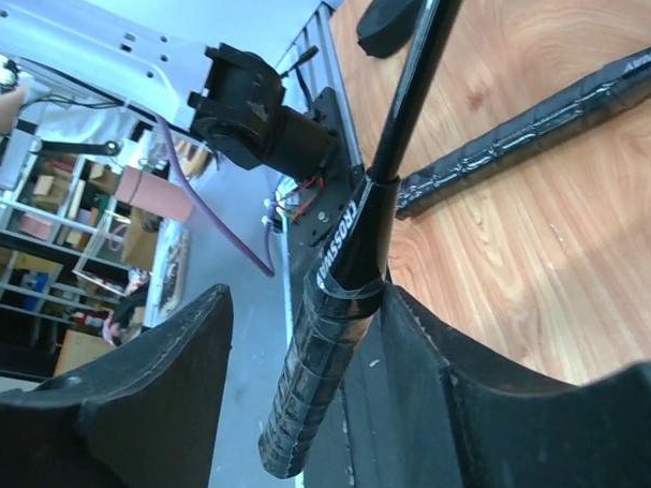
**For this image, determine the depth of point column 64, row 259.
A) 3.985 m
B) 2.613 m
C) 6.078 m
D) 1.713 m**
A

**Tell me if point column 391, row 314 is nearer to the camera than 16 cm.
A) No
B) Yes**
B

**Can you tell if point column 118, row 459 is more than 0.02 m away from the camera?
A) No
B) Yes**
B

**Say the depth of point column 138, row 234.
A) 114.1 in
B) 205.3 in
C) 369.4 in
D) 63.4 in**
A

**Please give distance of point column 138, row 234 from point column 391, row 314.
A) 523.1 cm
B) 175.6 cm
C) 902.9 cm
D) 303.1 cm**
D

